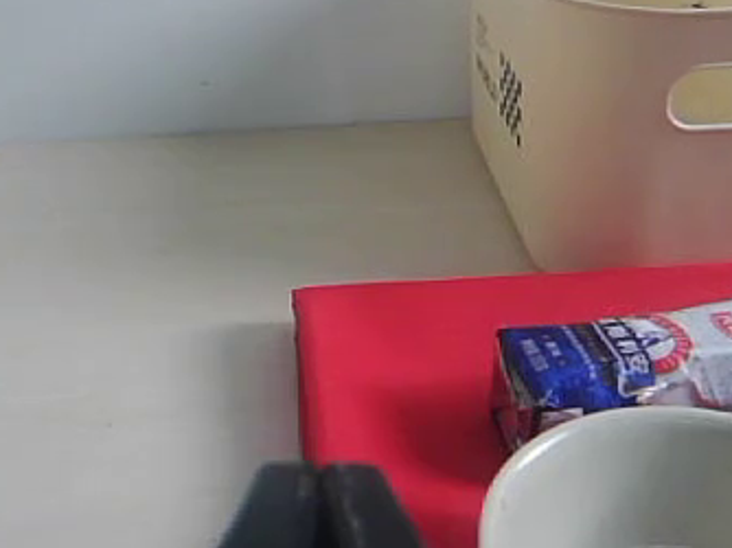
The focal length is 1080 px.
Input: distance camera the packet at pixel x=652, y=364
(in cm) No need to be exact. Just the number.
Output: 36
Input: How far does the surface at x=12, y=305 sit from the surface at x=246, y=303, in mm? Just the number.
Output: 112
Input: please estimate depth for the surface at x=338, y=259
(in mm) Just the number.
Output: 539
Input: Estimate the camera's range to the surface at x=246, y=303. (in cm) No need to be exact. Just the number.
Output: 50
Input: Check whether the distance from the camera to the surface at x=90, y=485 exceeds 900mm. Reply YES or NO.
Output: NO.
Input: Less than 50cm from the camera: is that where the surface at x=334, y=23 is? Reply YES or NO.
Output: NO.
